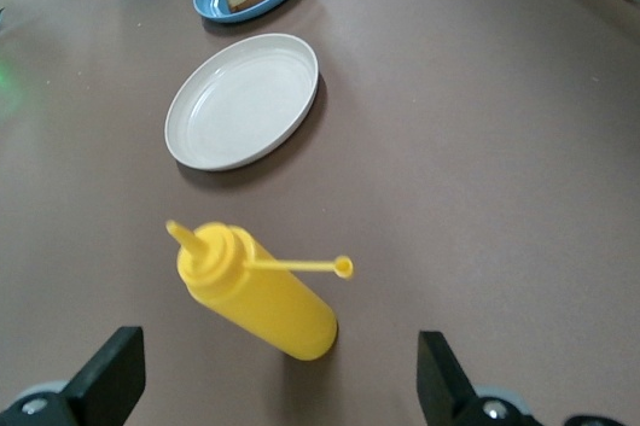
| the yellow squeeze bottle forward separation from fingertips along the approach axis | 0.090 meters |
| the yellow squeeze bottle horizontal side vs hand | left |
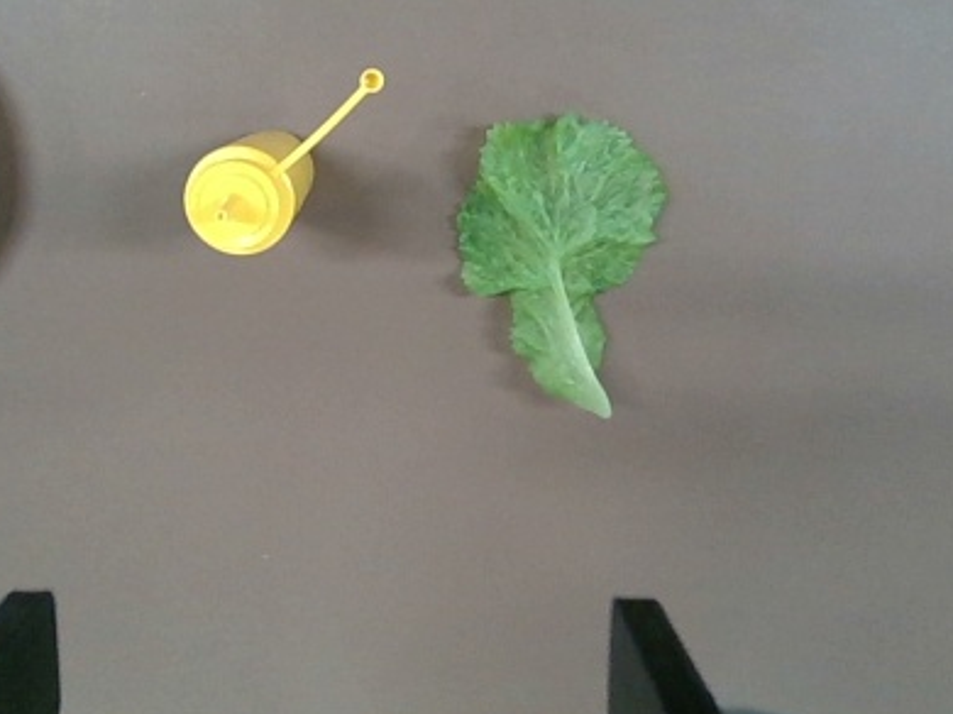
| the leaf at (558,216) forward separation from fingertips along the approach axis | 0.376 meters |
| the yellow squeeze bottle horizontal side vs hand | left |
